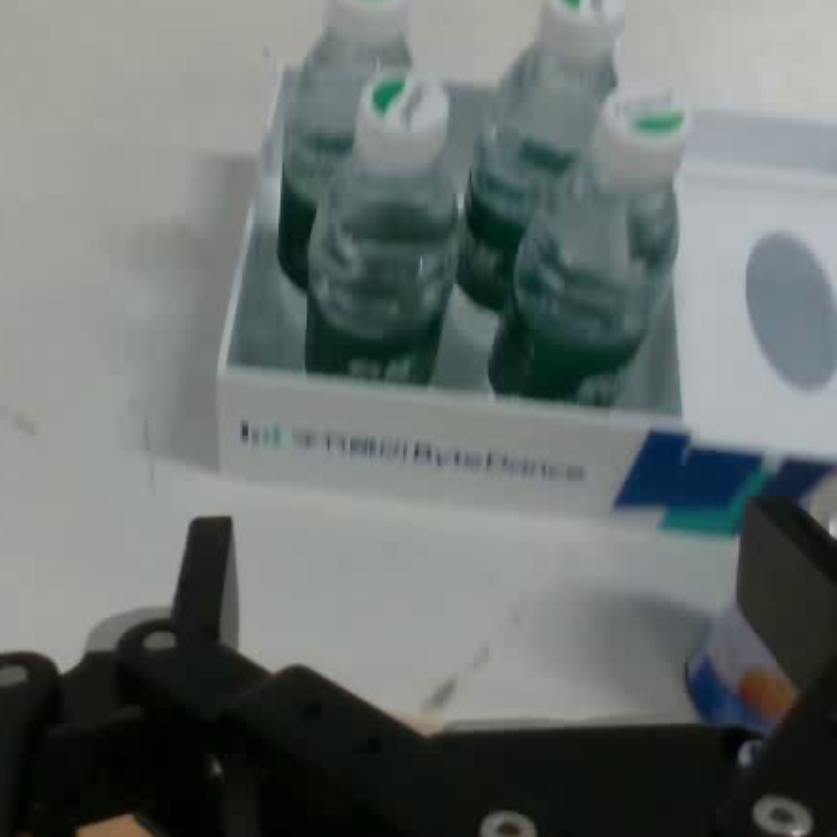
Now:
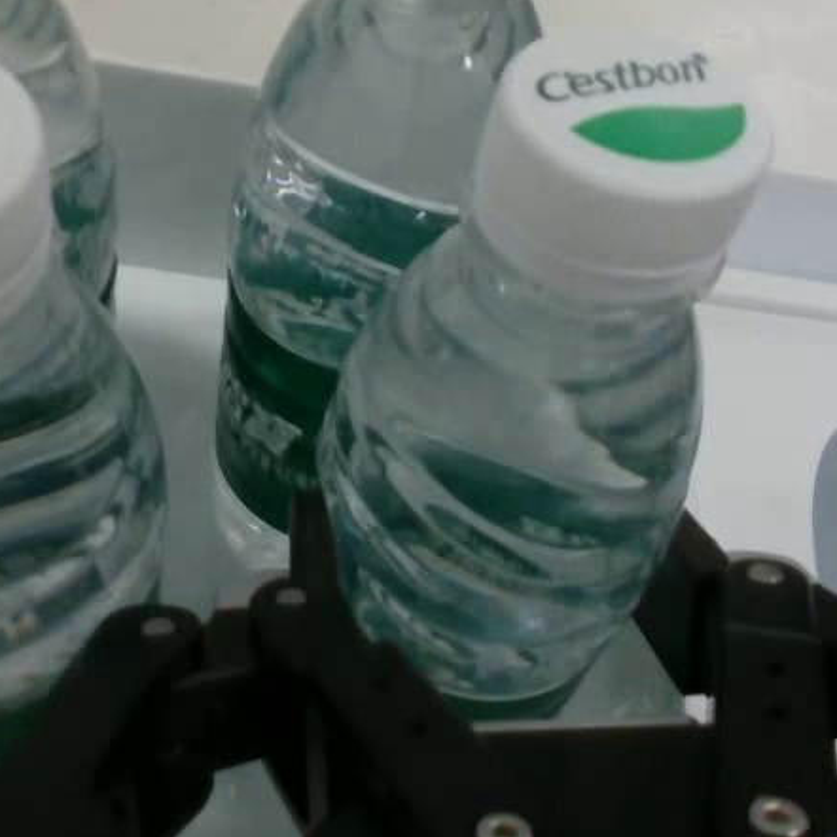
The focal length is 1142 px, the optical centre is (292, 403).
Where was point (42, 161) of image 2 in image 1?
[448, 110]
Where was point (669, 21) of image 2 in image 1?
[704, 29]
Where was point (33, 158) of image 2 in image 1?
[446, 109]
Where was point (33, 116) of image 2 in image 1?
[444, 97]
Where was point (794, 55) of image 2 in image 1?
[787, 46]
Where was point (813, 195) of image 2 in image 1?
[765, 126]
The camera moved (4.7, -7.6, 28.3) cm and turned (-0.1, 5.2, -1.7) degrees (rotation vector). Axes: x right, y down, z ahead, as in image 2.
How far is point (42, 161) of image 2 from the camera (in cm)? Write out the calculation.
Same point in image 1: (448, 110)
Lens distortion: small
With the camera's turn undone = (448, 110) rotated by (0.1, -5.2, 1.7) degrees = (352, 114)
Parallax in x = 352 − 42 = 310 px
Pixels from centre = 352 − 292 = 60 px
Depth = (focal length × move right − pixels from centre × move ahead) ÷ parallax = (1142 × 4.7 − 60 × 28.3) ÷ 310 = (5367.4 − 1698) ÷ 310 = 3669.4 ÷ 310 = 11.8 cm
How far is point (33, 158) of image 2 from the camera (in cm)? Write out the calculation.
Same point in image 1: (446, 109)
Lens distortion: small
With the camera's turn undone = (446, 109) rotated by (0.1, -5.2, 1.7) degrees = (350, 112)
Parallax in x = 350 − 33 = 317 px
Pixels from centre = 350 − 292 = 58 px
Depth = (focal length × move right − pixels from centre × move ahead) ÷ parallax = (1142 × 4.7 − 58 × 28.3) ÷ 317 = (5367.4 − 1641.4) ÷ 317 = 3726 ÷ 317 = 11.8 cm
